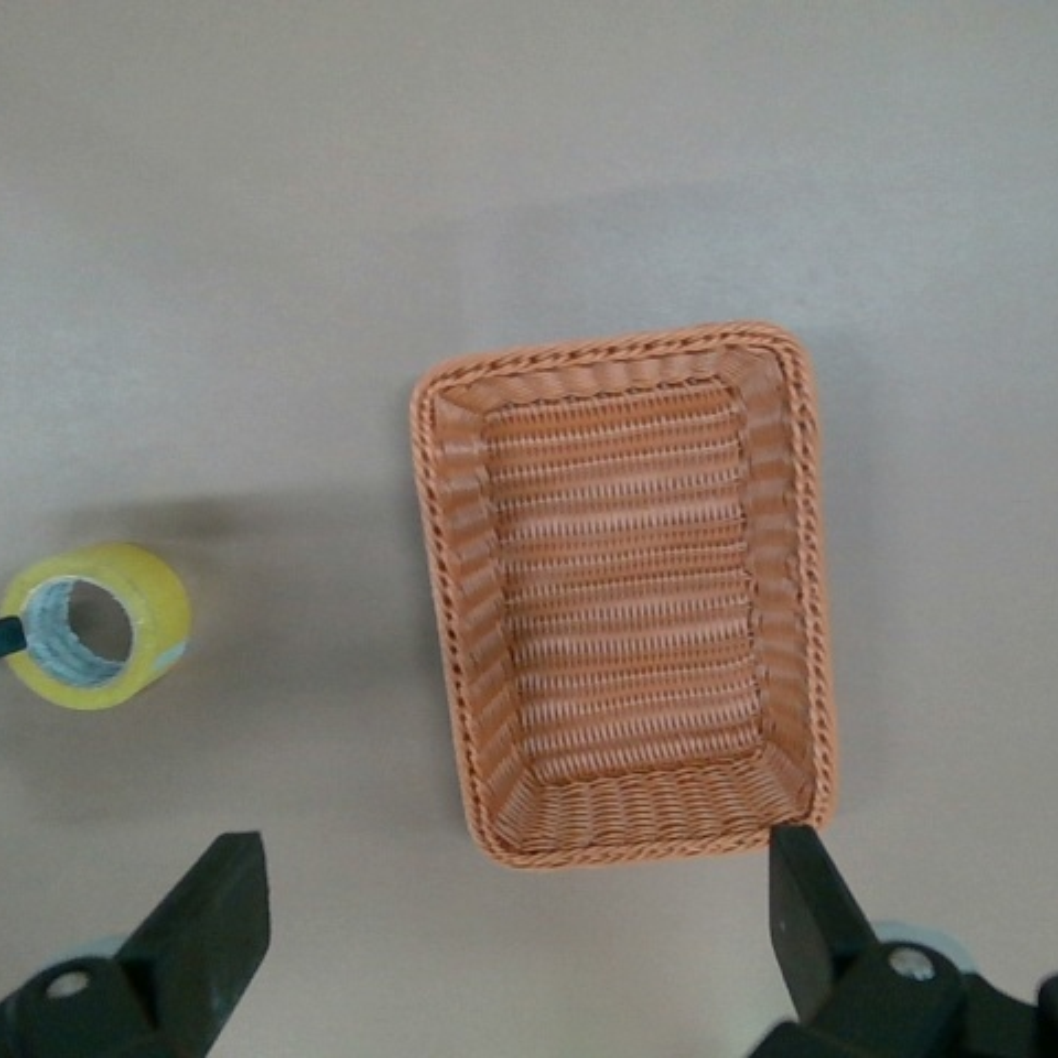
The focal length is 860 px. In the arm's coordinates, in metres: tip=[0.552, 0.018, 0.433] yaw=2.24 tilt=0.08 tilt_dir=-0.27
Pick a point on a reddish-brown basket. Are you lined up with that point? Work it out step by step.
Reddish-brown basket: at (622, 497)
Going straight down, the gripper lands at: (594, 517)
Error right in the image ≈ 0.020 m
Error up in the image ≈ 0.014 m
Image right, in the arm's axes = (cos(yaw), sin(yaw)) = (cos(2.24), sin(2.24)) = (-0.620, 0.784)
Image up, in the arm's axes = (-sin(yaw), cos(yaw)) = (-0.784, -0.620)
Move = error right · image right + error up · image up = 0.020 · (-0.620, 0.784) + 0.014 · (-0.784, -0.620) = (-0.023, 0.007) m
Target = tip + move = (0.552, 0.018) + (-0.023, 0.007) = (0.529, 0.025) m
Distance to move = √((-0.023)² + 0.007²) = 0.024 m
Lined up (within 0.02 m)? 0.024 ≥ 0.02, so no
